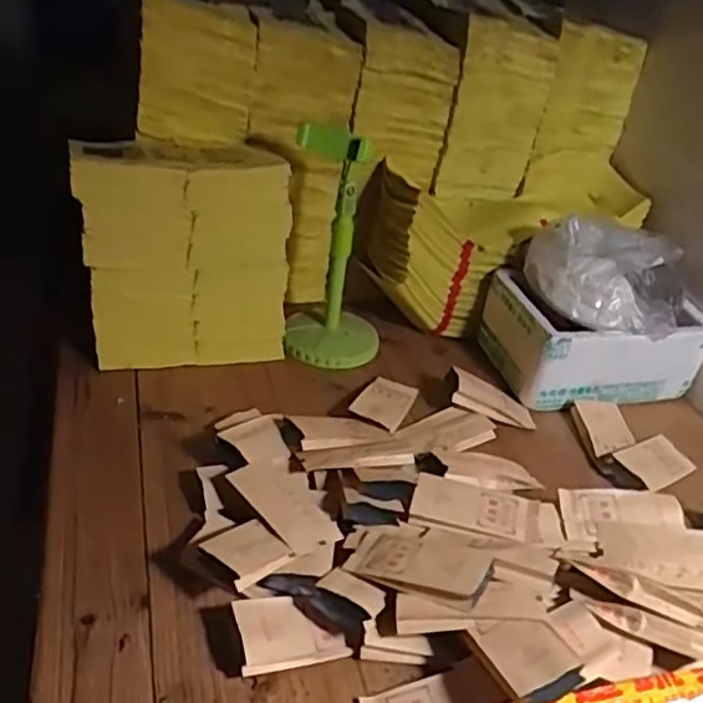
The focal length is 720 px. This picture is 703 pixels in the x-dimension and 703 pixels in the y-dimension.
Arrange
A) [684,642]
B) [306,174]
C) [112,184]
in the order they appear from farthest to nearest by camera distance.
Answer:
1. [306,174]
2. [112,184]
3. [684,642]

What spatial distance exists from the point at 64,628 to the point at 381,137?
2.329ft

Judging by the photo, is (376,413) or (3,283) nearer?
(376,413)

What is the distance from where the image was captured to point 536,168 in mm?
1050

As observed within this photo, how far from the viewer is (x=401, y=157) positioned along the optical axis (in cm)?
99.0

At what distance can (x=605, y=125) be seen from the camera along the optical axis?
1.03 meters

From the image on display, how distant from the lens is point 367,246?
3.356 ft

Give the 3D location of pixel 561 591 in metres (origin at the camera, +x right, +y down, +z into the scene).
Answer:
(0.172, 0.196, 0.590)

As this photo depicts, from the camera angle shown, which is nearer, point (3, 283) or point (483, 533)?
point (483, 533)

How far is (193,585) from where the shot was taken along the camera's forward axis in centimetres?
59.6

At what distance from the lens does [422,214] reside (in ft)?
2.93

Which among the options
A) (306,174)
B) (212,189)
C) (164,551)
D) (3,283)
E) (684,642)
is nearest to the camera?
(684,642)

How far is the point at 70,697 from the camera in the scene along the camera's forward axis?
1.649 feet

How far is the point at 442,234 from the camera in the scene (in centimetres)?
92.5

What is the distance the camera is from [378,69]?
0.90 metres

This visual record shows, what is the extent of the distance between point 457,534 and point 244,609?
0.634 ft

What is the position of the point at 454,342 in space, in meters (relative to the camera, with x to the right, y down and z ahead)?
(0.143, -0.012, 0.999)

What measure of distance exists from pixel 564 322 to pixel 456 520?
32.2 centimetres

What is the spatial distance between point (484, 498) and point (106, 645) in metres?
0.34

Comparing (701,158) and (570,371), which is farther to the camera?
(701,158)

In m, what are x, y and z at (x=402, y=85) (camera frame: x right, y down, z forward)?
(0.065, -0.340, 0.919)

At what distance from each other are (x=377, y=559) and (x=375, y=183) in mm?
582

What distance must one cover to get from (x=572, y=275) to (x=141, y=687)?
24.48 inches
